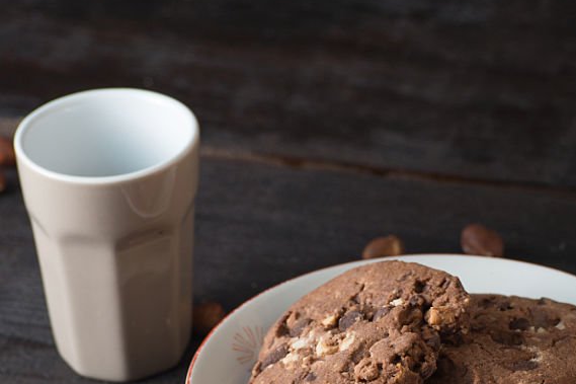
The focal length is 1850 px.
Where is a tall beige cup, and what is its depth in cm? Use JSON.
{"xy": [114, 226], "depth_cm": 65.2}
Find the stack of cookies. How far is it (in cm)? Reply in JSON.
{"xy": [426, 370], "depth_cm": 57.3}
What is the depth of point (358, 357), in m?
0.581
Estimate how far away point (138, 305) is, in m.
0.677
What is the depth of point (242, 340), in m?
0.640
